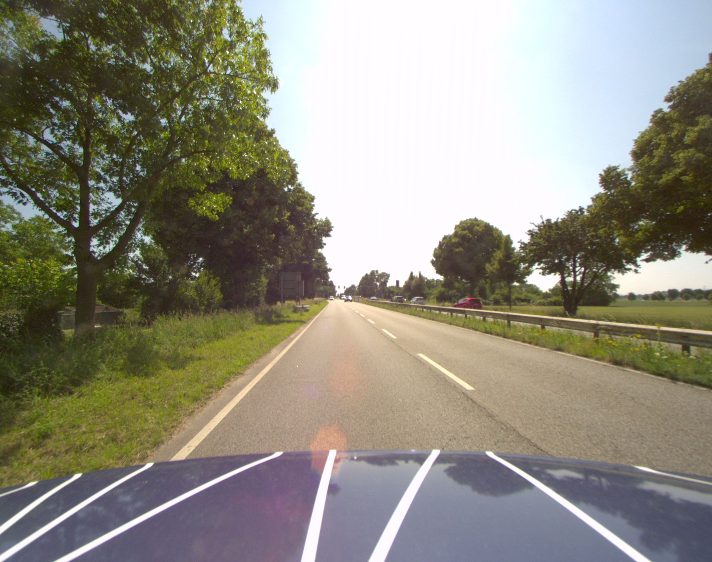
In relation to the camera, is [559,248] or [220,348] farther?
[559,248]

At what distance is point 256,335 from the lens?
12270mm

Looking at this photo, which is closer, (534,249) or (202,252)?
(202,252)

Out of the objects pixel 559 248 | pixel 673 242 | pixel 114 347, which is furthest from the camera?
pixel 559 248

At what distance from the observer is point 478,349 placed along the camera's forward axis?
9.20 meters

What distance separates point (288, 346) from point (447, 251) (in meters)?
46.5

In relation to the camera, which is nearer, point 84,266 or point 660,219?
point 84,266

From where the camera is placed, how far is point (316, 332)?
13.9m

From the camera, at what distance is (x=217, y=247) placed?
18.6m

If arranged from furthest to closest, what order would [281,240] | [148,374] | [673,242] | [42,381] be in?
1. [673,242]
2. [281,240]
3. [148,374]
4. [42,381]

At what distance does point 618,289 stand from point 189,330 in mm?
103399

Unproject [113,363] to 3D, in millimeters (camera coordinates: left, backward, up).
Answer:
(4971, -5779, -1678)

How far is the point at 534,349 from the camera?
913cm

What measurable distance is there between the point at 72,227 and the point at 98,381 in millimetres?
5705

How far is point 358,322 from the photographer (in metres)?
18.1

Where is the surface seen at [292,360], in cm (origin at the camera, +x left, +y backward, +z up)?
(168, -777, -210)

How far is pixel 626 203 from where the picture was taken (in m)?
18.7

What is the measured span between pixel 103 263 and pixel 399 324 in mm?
13188

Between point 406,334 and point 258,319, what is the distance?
843cm

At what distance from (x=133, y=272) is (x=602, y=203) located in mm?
23197

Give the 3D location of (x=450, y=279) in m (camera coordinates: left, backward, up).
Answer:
(-19.31, -65.33, 0.11)

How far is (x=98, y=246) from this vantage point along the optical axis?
8557 mm

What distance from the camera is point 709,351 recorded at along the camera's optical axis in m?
5.84
